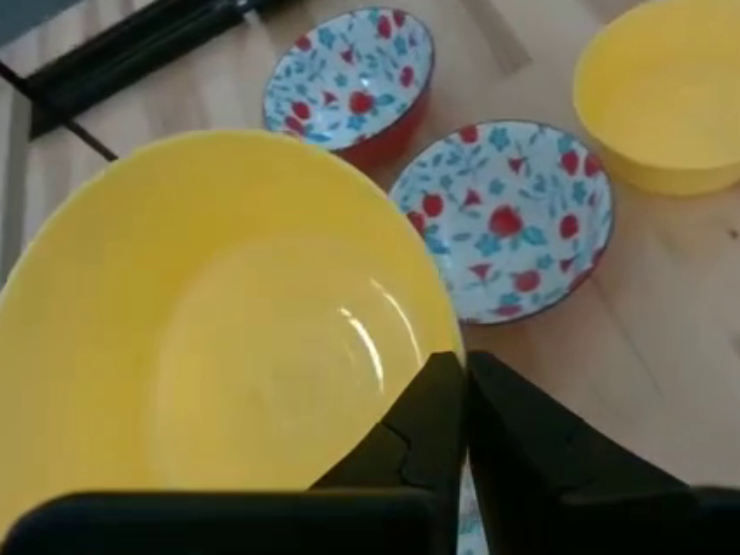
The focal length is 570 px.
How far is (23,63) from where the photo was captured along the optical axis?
0.654 metres

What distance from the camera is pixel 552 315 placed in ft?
0.998

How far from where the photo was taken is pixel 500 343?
309 millimetres

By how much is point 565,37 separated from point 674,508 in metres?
0.409

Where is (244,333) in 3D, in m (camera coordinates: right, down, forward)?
(-0.034, 0.015, 0.158)

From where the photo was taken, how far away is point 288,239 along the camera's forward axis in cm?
15.4

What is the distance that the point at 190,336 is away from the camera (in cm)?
16.3

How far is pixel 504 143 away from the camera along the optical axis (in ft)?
1.016

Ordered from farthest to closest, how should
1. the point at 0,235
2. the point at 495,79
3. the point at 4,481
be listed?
the point at 495,79, the point at 0,235, the point at 4,481

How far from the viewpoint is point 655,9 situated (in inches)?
12.22

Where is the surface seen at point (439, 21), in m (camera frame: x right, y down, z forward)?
(0.055, -0.200, 0.437)

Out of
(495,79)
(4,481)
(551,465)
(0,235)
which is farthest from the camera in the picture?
(495,79)

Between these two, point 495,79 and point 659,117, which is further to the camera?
point 495,79

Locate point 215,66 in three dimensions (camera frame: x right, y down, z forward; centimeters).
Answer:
(-13.9, -19.1, 52.3)

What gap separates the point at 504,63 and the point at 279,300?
311 mm

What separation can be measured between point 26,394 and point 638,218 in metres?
0.294

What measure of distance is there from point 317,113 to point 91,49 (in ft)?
1.012

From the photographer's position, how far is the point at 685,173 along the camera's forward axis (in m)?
0.268

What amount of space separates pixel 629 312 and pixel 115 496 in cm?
29.5

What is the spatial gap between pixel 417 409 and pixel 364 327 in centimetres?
6.6

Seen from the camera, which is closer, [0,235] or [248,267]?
[248,267]

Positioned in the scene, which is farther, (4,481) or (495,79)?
(495,79)

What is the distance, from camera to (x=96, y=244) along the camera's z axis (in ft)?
0.478
